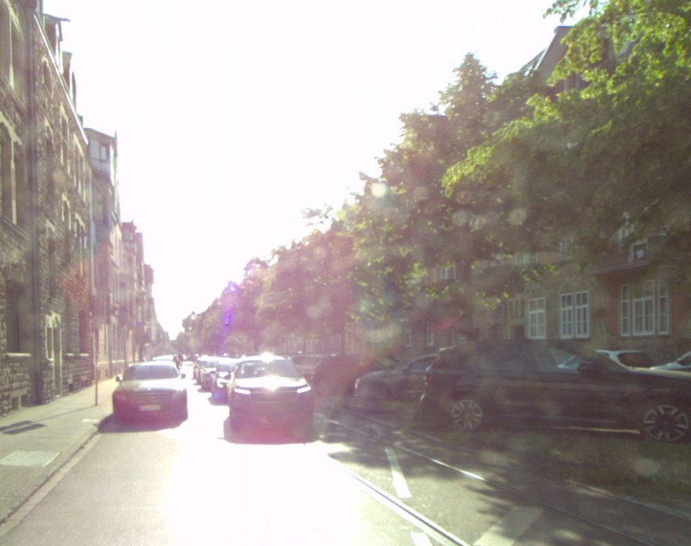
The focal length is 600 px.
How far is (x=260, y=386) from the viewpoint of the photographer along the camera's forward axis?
1235cm

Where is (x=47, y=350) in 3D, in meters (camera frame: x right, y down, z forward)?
(-9.38, 2.33, 17.11)

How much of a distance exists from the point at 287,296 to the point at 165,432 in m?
12.9

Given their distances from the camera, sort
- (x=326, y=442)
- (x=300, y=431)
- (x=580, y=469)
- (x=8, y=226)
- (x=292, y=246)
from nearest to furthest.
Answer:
(x=580, y=469), (x=326, y=442), (x=300, y=431), (x=8, y=226), (x=292, y=246)

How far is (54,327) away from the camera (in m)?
18.6

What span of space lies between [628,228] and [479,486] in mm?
3330

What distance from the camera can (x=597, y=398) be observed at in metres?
10.1

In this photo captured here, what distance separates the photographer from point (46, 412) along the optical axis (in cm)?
1522

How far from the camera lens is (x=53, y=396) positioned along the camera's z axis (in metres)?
17.6

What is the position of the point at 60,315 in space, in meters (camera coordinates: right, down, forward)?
(-10.08, 1.38, 19.45)

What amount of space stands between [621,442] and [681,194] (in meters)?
4.83

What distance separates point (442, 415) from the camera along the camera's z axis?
11168 mm

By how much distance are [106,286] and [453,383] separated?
88.4 ft

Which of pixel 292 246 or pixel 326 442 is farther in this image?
pixel 292 246

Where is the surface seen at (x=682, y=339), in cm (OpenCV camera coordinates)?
(1123, 252, 2343)

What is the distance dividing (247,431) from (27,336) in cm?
781

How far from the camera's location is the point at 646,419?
989cm

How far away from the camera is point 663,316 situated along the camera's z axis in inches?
957

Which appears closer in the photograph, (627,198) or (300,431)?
(627,198)

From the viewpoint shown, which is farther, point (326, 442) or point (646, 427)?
point (326, 442)

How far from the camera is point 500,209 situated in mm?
13021

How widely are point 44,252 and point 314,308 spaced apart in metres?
10.3

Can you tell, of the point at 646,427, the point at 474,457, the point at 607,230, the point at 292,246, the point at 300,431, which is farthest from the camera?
the point at 292,246
